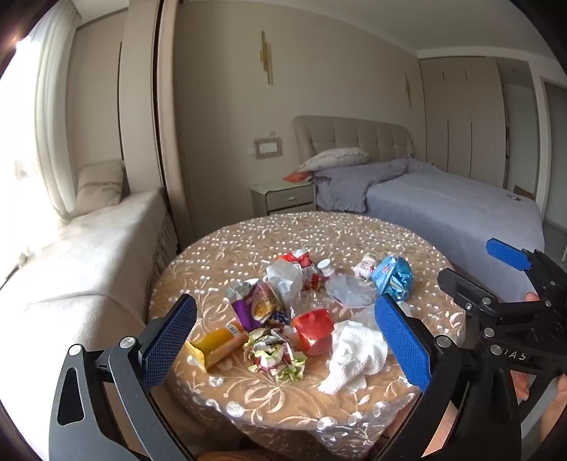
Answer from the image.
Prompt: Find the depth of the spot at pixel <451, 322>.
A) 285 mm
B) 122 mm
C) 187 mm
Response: A

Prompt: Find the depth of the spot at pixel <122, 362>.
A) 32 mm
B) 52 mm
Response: B

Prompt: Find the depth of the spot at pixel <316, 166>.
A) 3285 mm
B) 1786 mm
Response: B

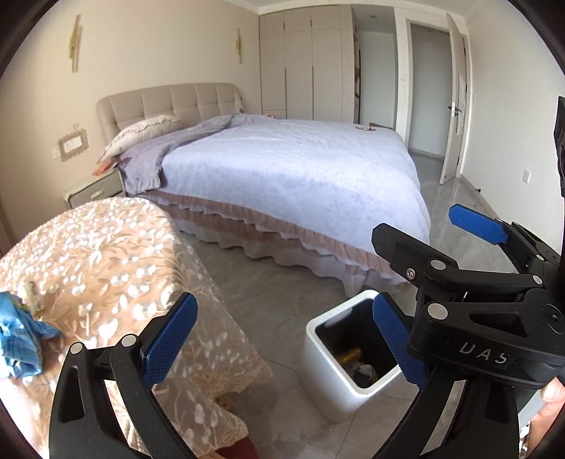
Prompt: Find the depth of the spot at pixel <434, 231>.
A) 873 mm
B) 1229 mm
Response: B

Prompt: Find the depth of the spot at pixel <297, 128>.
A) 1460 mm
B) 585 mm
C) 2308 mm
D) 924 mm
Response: A

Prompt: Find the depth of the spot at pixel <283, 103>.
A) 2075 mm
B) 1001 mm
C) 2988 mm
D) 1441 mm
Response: C

